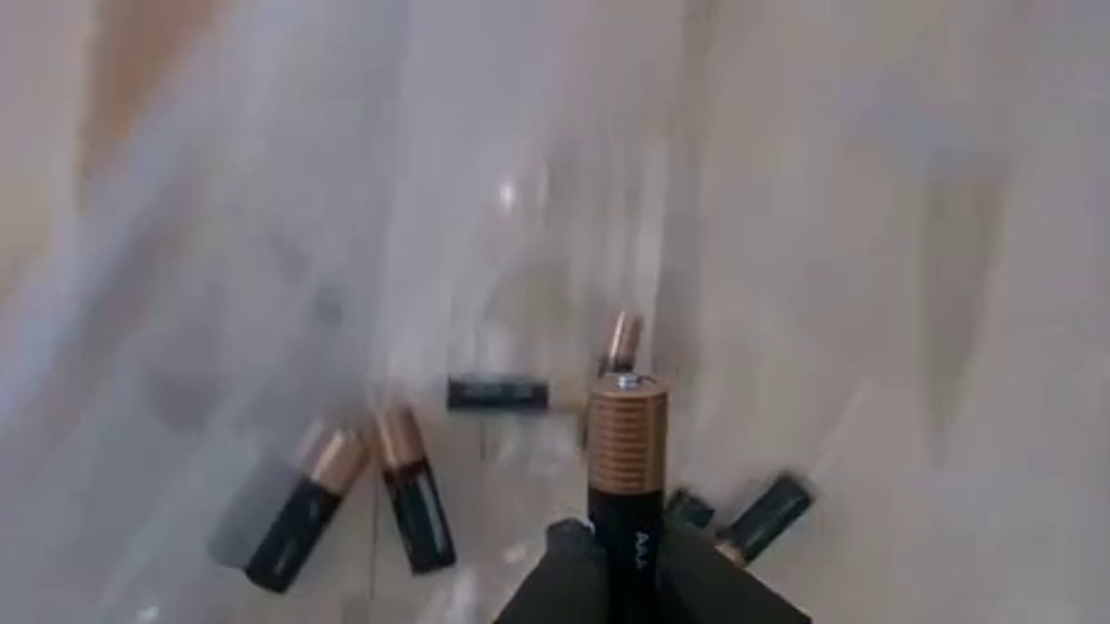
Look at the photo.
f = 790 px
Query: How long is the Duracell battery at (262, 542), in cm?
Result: 4.8 cm
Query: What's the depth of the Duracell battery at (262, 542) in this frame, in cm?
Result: 23.1 cm
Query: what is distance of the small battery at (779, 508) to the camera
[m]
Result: 0.260 m
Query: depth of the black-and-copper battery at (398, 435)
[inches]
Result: 9.5 in
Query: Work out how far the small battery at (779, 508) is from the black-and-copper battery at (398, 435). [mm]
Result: 125 mm
